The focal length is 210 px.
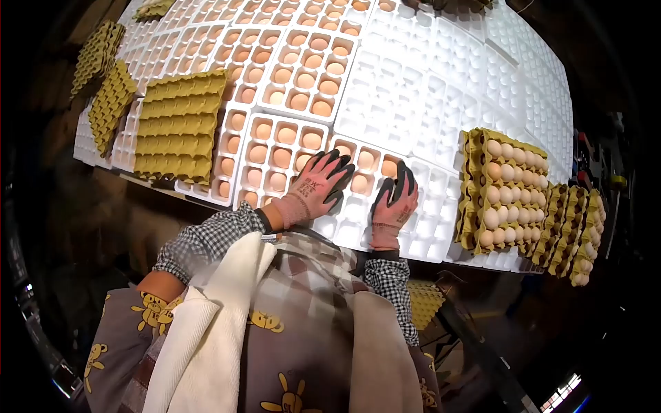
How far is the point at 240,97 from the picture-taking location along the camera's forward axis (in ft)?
1.446

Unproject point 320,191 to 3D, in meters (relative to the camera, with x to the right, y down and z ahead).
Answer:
(-0.010, -0.028, 0.391)

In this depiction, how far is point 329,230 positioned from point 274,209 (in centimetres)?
19.0

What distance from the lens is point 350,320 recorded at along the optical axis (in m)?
0.189

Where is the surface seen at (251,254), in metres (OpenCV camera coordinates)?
(-0.074, 0.048, 0.198)

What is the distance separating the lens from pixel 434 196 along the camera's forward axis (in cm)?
51.2

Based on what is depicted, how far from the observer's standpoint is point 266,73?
0.408 meters

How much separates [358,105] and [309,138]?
153mm

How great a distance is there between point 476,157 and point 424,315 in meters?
1.098

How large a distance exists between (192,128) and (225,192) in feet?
0.596

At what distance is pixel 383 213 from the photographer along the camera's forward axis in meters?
0.382

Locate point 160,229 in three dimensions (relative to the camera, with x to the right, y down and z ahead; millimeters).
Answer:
(-1241, 169, 1217)

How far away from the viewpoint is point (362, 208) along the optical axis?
509 mm

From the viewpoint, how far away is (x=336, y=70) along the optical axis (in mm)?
429

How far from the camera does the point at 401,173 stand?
38.3 cm

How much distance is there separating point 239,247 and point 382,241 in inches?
10.68

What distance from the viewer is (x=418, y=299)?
105.8 centimetres

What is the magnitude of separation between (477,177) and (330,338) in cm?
45.9
